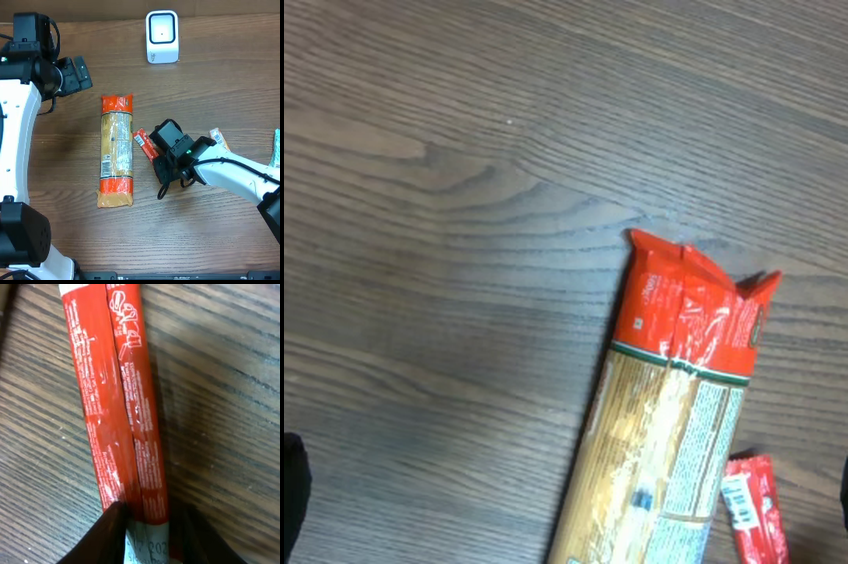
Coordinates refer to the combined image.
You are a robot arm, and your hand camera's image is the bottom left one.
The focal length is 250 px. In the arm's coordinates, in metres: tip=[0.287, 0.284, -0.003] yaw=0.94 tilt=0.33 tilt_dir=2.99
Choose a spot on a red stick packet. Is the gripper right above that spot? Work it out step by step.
Red stick packet: at (116, 401)
Going straight down, the gripper lands at: (155, 515)
Gap right in the image ~ -0.013 m
Gap up in the image ~ 0.044 m
Image right, in the arm's axes = (cos(yaw), sin(yaw)) = (cos(0.94), sin(0.94)) = (0.590, 0.808)
Image up, in the arm's axes = (-sin(yaw), cos(yaw)) = (-0.808, 0.590)
Move = gap right * image right + gap up * image up = -0.013 * (0.590, 0.808) + 0.044 * (-0.808, 0.590) = (-0.043, 0.015) m
Goal = tip + move = (0.287, 0.284) + (-0.043, 0.015) = (0.244, 0.299) m
Distance to move = sqrt((-0.043)**2 + 0.015**2) = 0.046 m
Lined up (within 0.02 m)? 0.046 >= 0.02, so no
